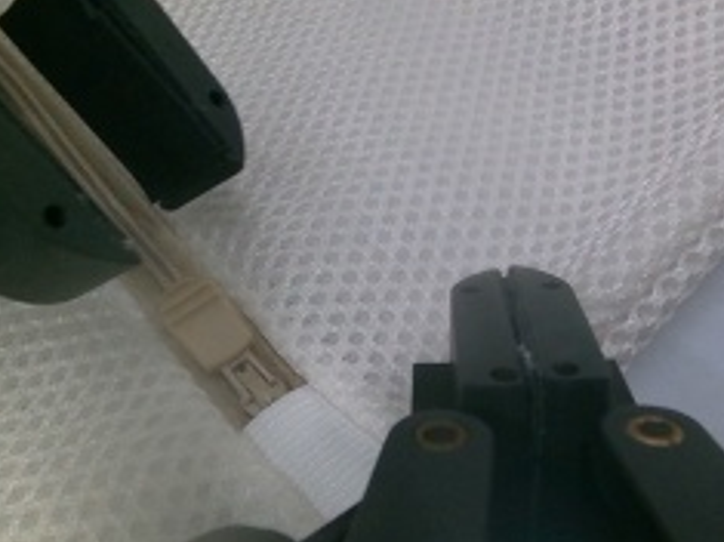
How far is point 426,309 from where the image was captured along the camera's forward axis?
10.6cm

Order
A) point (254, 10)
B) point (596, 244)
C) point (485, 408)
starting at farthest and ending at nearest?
point (254, 10) > point (596, 244) > point (485, 408)

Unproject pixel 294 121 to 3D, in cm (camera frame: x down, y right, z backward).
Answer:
(-3.4, -1.5, -15.6)

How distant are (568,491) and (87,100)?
4.04 inches

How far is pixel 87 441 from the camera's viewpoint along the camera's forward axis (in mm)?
105

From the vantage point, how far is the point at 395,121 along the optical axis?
0.148 meters

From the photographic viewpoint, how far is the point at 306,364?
0.369 ft

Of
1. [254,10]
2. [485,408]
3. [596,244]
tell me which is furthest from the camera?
[254,10]

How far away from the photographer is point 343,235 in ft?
0.447

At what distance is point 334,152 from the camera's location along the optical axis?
0.149m

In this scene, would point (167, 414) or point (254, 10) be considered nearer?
point (167, 414)

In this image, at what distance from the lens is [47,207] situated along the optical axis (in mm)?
92

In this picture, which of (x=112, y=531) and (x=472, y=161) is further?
(x=472, y=161)

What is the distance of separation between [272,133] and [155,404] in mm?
66

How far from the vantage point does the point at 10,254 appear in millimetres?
92

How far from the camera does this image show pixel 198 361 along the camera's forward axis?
123 millimetres

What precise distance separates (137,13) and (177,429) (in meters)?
0.069

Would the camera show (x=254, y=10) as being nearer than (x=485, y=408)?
No

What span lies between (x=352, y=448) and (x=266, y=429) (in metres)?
0.015

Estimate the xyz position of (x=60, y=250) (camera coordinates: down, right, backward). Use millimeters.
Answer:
(-3, -39, -92)

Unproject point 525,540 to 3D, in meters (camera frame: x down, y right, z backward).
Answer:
(0.032, 0.019, -0.076)

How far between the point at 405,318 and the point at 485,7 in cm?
9.5

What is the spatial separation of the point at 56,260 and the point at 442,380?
0.053 m
